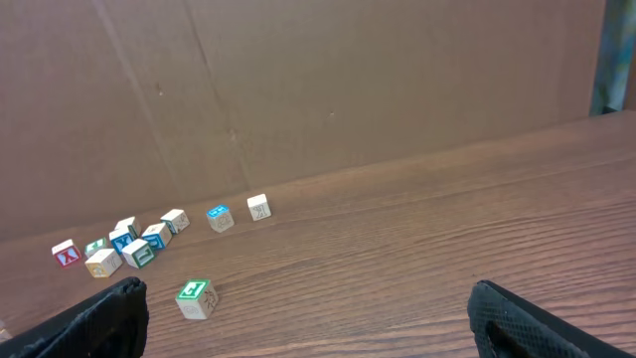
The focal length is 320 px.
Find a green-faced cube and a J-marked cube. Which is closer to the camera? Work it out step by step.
Green-faced cube: at (137, 253), depth ~ 47.4 cm
J-marked cube: at (197, 298), depth ~ 34.5 cm
Comparison: 34.5 < 47.4
Closer: J-marked cube
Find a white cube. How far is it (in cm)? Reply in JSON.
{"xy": [256, 202], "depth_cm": 51.8}
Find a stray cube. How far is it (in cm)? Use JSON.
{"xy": [220, 217], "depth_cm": 51.1}
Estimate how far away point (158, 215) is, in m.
0.649
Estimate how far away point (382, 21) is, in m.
0.517
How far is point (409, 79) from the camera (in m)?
0.554
